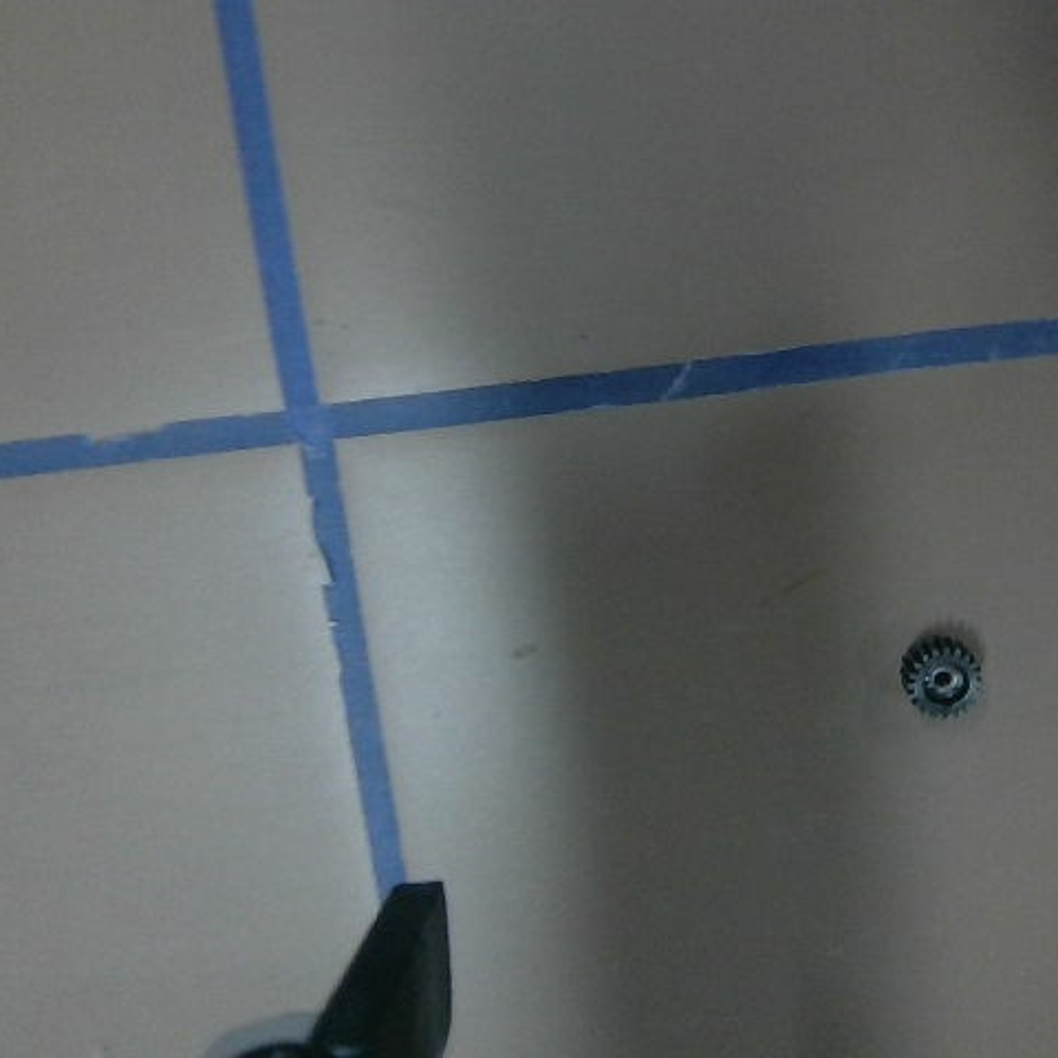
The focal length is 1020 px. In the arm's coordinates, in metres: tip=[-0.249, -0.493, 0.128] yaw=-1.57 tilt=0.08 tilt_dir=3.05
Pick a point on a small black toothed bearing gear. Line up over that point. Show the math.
Small black toothed bearing gear: pixel (940, 673)
Spot straight below the gripper: (722, 637)
Offset right in the picture: about 0.064 m
Offset up in the picture: about -0.012 m
Picture right, in the arm's axes = (cos(yaw), sin(yaw)) = (cos(-1.57), sin(-1.57)) = (0.001, -1.000)
Picture up, in the arm's axes = (-sin(yaw), cos(yaw)) = (1.000, 0.001)
Move = offset right * picture right + offset up * picture up = 0.064 * (0.001, -1.000) + (-0.012) * (1.000, 0.001) = (-0.012, -0.064) m
Goal = tip + move = (-0.249, -0.493) + (-0.012, -0.064) = (-0.261, -0.557) m
Length of the move = sqrt((-0.012)^2 + (-0.064)^2) = 0.065 m
Lined up before the move (within 0.02 m)? 0.065 >= 0.02, so no
